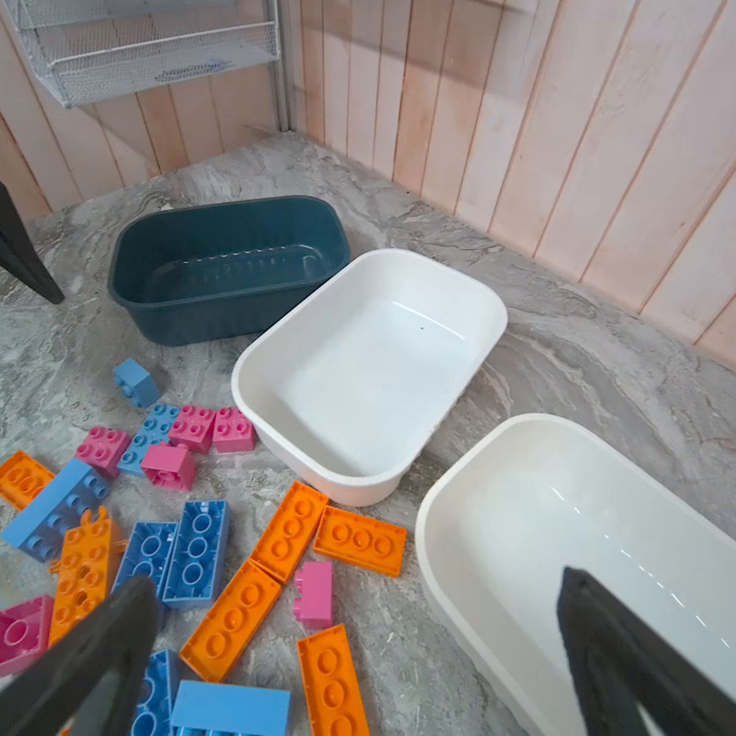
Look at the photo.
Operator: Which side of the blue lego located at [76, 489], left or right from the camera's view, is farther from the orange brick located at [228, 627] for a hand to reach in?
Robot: Left
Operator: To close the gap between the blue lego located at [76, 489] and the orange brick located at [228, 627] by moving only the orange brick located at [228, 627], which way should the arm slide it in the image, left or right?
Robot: Left
